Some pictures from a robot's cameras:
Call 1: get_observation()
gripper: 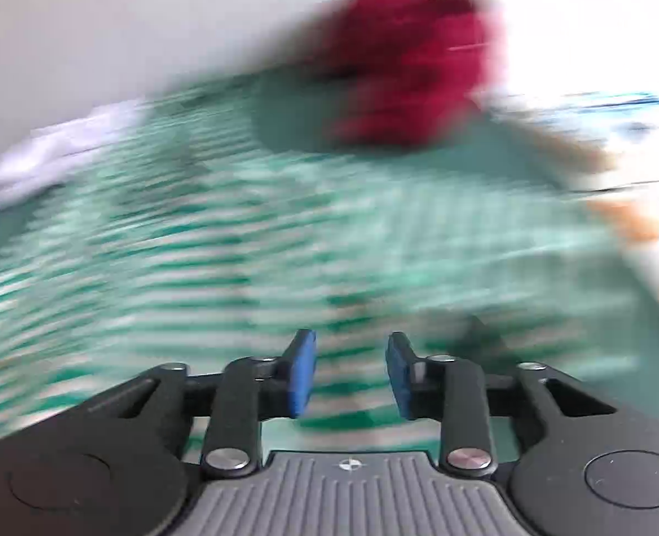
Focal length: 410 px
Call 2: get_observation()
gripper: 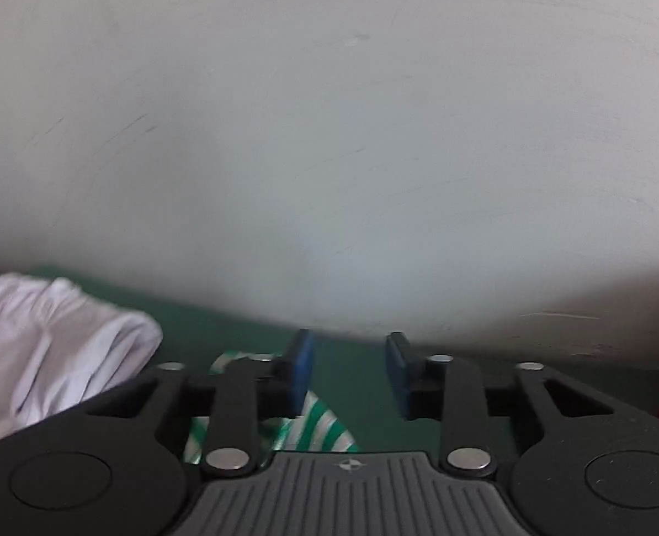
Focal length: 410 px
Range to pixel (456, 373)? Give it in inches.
In camera coordinates, pixel (456, 373) has a depth of 3.5 inches.
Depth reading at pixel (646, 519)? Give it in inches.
Pixel (646, 519) has a depth from the camera of 1.3 inches.
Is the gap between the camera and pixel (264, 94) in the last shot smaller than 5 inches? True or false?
false
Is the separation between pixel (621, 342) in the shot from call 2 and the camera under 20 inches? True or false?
true
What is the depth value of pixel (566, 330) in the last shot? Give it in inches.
The camera depth at pixel (566, 330) in the last shot is 9.6 inches.
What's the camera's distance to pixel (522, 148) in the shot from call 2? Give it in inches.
Pixel (522, 148) in the shot from call 2 appears at a camera distance of 7.6 inches.
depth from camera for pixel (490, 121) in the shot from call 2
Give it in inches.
Pixel (490, 121) in the shot from call 2 lies at roughly 7.5 inches from the camera.
